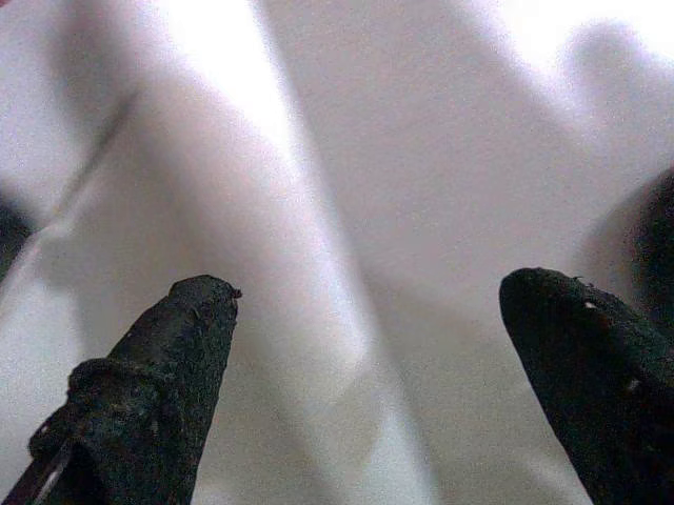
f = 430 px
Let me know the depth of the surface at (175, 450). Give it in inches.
3
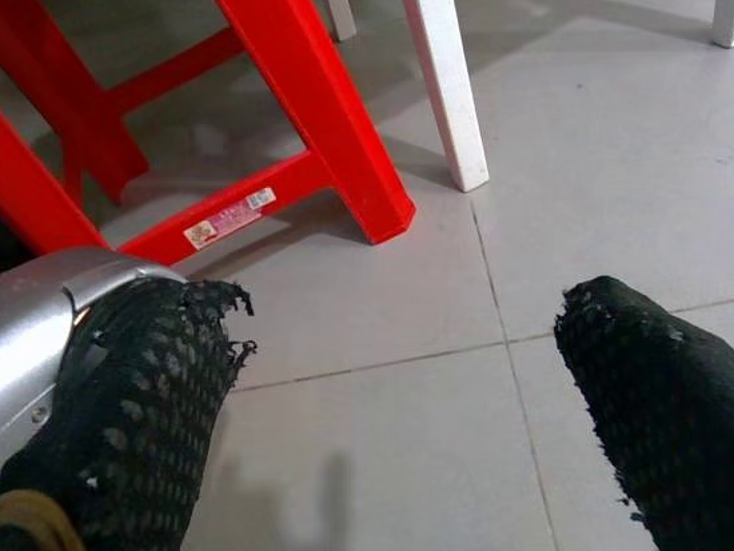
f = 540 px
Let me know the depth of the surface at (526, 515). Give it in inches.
16
